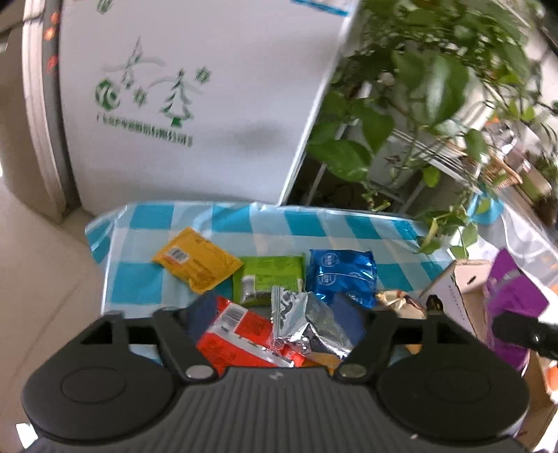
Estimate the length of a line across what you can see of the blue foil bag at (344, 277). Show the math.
Real size ≈ 7.7 cm
Endpoints: (306, 276), (376, 279)
Size in pixels = √((376 - 306)² + (279 - 276)²) = 70 px
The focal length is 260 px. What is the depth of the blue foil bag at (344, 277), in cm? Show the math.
Depth = focal length × real size / size in pixels = 260 × 7.7 / 70 = 28.6 cm
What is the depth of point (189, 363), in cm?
6.2
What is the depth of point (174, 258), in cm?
26.1
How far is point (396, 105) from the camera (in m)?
0.36
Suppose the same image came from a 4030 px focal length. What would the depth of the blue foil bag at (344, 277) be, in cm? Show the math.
Depth = focal length × real size / size in pixels = 4030 × 7.7 / 70 = 443.3 cm
